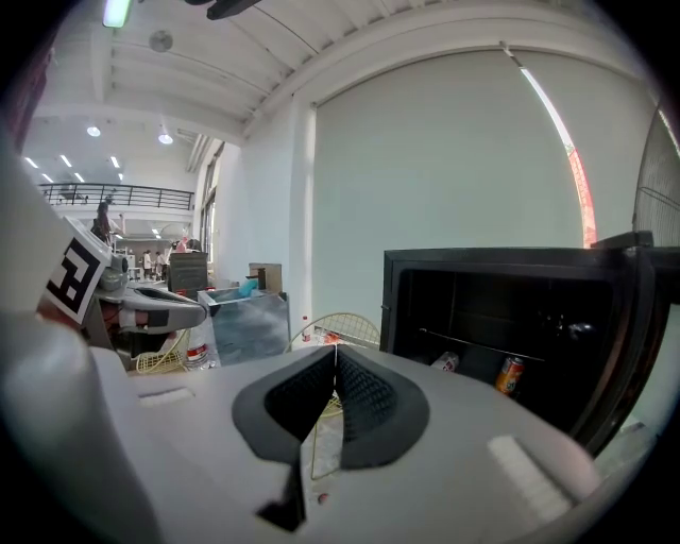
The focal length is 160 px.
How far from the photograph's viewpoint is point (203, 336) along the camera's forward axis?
42.32 inches

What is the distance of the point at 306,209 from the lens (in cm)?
124.6

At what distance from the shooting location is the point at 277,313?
1059mm

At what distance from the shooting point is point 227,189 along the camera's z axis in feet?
6.438

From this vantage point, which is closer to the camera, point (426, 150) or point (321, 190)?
point (426, 150)

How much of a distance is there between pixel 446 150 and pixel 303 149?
108.7cm

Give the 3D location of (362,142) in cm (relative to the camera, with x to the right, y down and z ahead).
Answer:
(18.2, -85.8, 94.9)

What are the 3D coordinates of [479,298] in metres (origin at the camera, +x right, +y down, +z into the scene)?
(0.427, 0.093, 0.385)

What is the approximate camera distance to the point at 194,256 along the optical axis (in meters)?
1.777

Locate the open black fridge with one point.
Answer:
[499,308]

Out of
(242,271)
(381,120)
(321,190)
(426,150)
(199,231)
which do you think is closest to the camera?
(426,150)

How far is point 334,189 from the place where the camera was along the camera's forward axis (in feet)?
3.674

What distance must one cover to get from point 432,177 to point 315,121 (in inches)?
49.18

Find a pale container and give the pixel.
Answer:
(446, 361)

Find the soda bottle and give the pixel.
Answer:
(510, 374)

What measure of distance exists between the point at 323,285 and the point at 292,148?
1.121 meters

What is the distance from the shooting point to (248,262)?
152.7 cm

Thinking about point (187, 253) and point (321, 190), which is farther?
point (187, 253)

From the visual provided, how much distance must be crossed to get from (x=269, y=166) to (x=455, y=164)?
1.449 metres

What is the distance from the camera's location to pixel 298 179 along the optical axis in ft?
3.811
